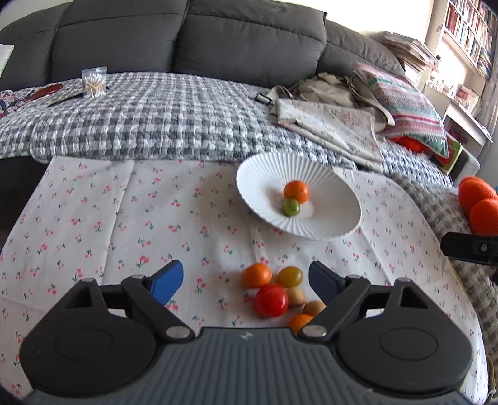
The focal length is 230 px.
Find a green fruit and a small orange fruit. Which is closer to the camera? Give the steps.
Green fruit: at (291, 207), depth ~ 35.5 cm
Small orange fruit: at (256, 275), depth ~ 25.0 cm
Comparison: 25.0 < 35.5
Answer: small orange fruit
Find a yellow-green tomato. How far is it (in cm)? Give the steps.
Position in the image: (290, 276)
Edges: (277, 280), (303, 274)
Size in pixels = sqrt((303 - 277)**2 + (280 - 274)**2) = 27 px
Actual size ~ 3.3 cm
Depth = focal length * actual size / size in pixels = 230 * 3.3 / 27 = 28.1 cm
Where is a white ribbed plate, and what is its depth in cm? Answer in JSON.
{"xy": [330, 224], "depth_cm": 34.6}
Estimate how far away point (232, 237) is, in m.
0.316
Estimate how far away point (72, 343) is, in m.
0.044
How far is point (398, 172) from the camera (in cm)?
52.9
